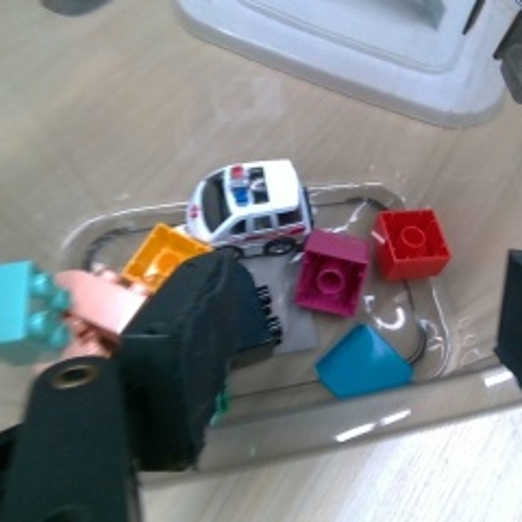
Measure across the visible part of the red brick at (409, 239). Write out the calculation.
Real size: about 3.9 cm
Edge pixels: (406, 208), (415, 280)
Size in pixels = sqrt((415 - 406)^2 + (280 - 208)^2) = 73 px
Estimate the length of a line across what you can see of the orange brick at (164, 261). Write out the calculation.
Real size: about 3.3 cm
Edge pixels: (144, 289), (186, 233)
Size in pixels = sqrt((186 - 144)^2 + (289 - 233)^2) = 70 px
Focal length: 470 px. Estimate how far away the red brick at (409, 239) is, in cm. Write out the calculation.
Distance from the camera = focal length * real size / size in pixels = 470 * 3.9 / 73 = 25.1 cm
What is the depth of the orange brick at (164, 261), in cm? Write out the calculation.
Distance from the camera = focal length * real size / size in pixels = 470 * 3.3 / 70 = 22.2 cm
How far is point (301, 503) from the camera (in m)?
0.215
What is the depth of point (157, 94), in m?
0.303
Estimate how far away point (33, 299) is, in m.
0.176
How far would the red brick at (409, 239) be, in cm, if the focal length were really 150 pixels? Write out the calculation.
Distance from the camera = focal length * real size / size in pixels = 150 * 3.9 / 73 = 8.0 cm
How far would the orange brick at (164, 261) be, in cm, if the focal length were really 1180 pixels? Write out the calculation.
Distance from the camera = focal length * real size / size in pixels = 1180 * 3.3 / 70 = 55.6 cm
